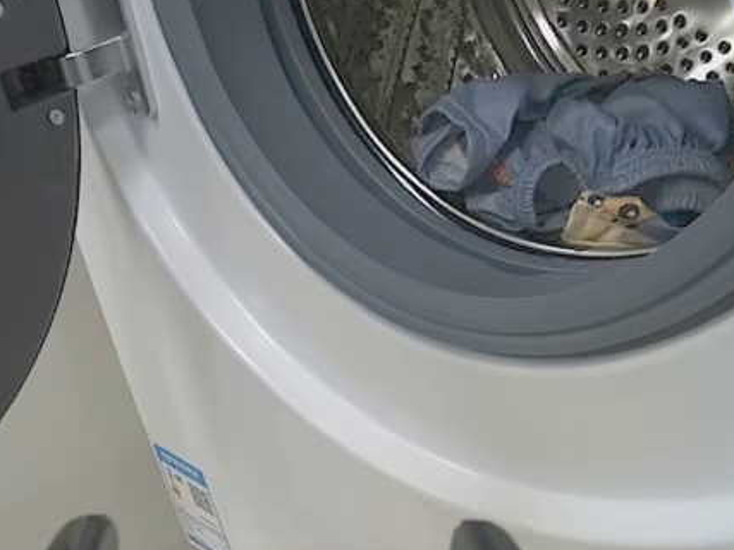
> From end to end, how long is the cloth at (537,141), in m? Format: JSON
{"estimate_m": 0.145}
